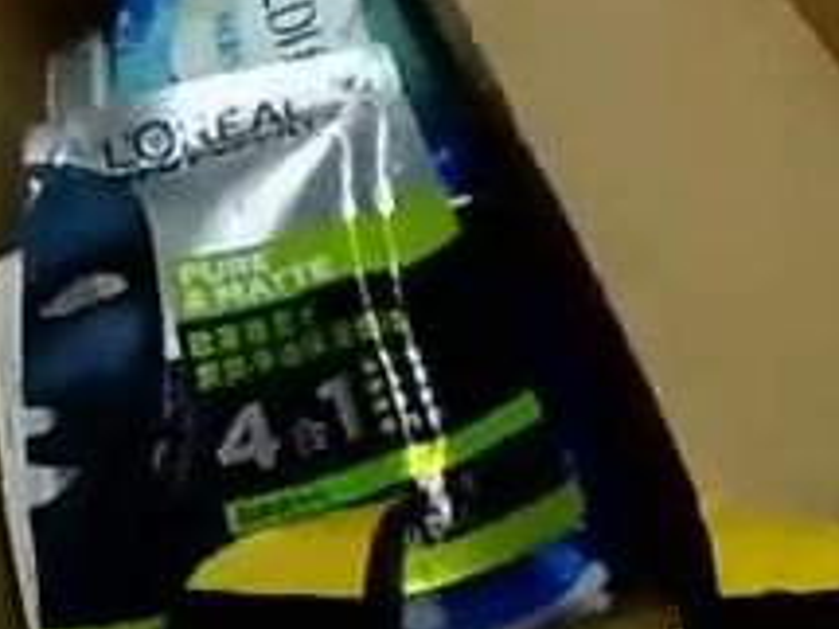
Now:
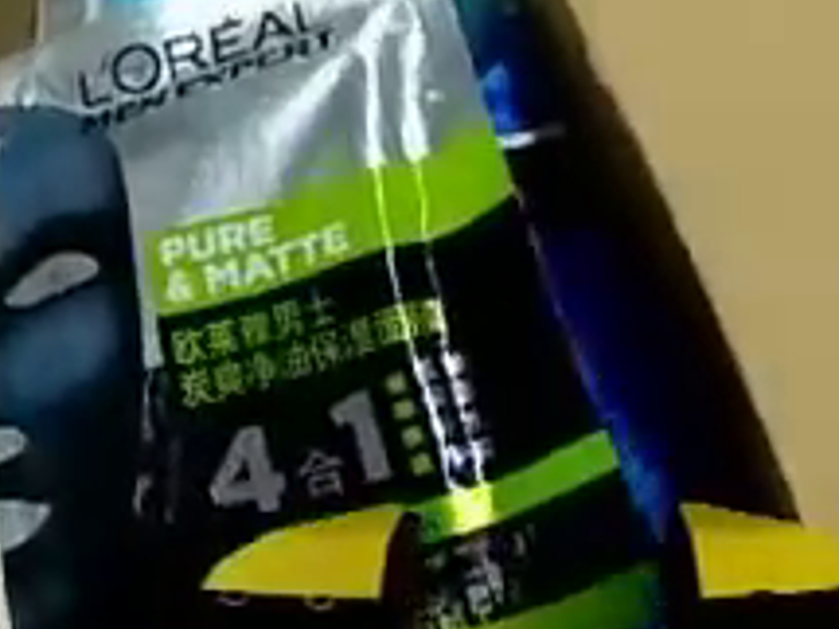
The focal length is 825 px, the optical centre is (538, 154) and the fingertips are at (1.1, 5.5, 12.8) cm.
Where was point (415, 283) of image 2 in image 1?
[383, 298]
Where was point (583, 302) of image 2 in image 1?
[513, 312]
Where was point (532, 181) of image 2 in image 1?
[475, 229]
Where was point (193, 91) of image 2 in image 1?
[202, 160]
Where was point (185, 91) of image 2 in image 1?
[196, 160]
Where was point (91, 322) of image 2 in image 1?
[119, 326]
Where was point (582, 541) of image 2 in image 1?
[515, 476]
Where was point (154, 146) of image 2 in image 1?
[171, 198]
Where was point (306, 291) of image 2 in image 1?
[297, 304]
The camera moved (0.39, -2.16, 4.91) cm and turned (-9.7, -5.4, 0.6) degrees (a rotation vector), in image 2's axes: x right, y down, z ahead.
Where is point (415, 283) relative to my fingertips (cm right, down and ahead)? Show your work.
In image 1: (383, 298)
Lens distortion: small
With the camera's turn undone = (383, 298) rotated by (9.7, 5.4, -0.6) degrees = (465, 157)
Shift in y = 157 - 283 = -126 px
Pixels from centre = 157 - 154 = 3 px
Depth = (focal length * move down - pixels from centre * move ahead) / shift = (825 * (-2.16) - 3 * 4.91) / (-126) = (-1782 - 14.73) / (-126) = -1796.73 / (-126) = 14.3 cm
Right of the camera = (x - centre x) * depth / focal length = (415 - 538) * 14.3 / 825 = -2.1 cm
Down from the camera = (y - centre y) * depth / focal length = (283 - 154) * 14.3 / 825 = 2.2 cm
From the fingertips = (right, down, depth) - fingertips = (-2.1, 2.2, 14.3) - (1.1, 5.5, 12.8) = (-3.2, -3.3, 1.5) cm
Would the fingertips close on that exact spot? no
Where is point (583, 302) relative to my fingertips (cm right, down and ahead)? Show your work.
In image 1: (513, 312)
Lens distortion: small
With the camera's turn undone = (513, 312) rotated by (9.7, 5.4, -0.6) degrees = (592, 170)
Shift in y = 170 - 302 = -132 px
Pixels from centre = 170 - 154 = 16 px
Depth = (focal length * move down - pixels from centre * move ahead) / shift = (825 * (-2.16) - 16 * 4.91) / (-132) = (-1782 - 78.56) / (-132) = -1860.56 / (-132) = 14.1 cm
Right of the camera = (x - centre x) * depth / focal length = (583 - 538) * 14.1 / 825 = 0.8 cm
Down from the camera = (y - centre y) * depth / focal length = (302 - 154) * 14.1 / 825 = 2.5 cm
From the fingertips = (right, down, depth) - fingertips = (0.8, 2.5, 14.1) - (1.1, 5.5, 12.8) = (-0.3, -3.0, 1.3) cm
Would the fingertips close on that exact spot? no
